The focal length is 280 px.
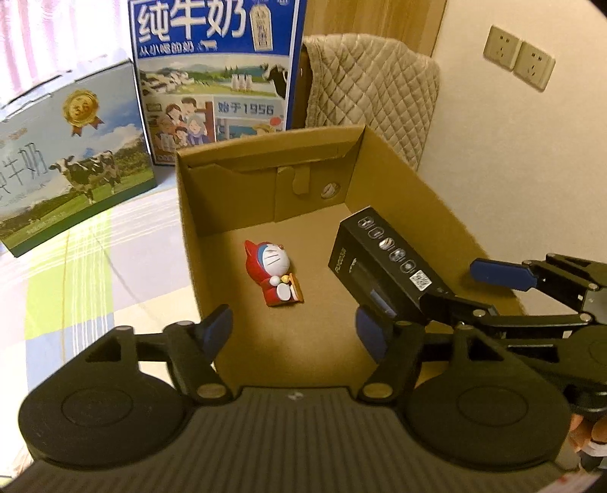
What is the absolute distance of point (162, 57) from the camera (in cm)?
28.0

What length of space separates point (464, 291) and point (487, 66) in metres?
0.58

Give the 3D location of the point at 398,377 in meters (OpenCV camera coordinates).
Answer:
(0.027, 0.035, 0.064)

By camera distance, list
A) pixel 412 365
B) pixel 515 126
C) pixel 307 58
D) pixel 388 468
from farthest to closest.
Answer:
pixel 515 126
pixel 307 58
pixel 412 365
pixel 388 468

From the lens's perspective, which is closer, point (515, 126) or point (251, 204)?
point (251, 204)

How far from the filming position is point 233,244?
33.7 cm

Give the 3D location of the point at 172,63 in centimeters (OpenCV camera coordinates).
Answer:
(-15.9, -23.0, 28.7)

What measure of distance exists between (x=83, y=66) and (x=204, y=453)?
1.377ft

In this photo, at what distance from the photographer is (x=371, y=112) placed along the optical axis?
536mm

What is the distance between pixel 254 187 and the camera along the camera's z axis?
0.31m

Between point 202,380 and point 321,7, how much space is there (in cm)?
54.7

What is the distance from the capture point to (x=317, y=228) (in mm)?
366

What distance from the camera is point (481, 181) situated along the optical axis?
0.59 meters

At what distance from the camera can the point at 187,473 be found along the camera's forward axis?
0.113ft

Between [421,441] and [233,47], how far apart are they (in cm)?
37.3

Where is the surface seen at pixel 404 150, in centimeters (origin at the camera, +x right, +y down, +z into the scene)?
(28.3, -23.8, 67.2)

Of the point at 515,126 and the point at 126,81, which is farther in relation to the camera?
the point at 515,126

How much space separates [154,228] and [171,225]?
0.02 meters

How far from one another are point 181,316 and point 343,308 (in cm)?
17.5

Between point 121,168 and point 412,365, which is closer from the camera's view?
point 412,365

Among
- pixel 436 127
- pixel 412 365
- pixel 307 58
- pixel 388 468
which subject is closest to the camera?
pixel 388 468

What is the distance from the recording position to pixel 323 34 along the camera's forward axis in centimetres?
41.6

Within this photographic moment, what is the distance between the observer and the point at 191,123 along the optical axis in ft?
1.19
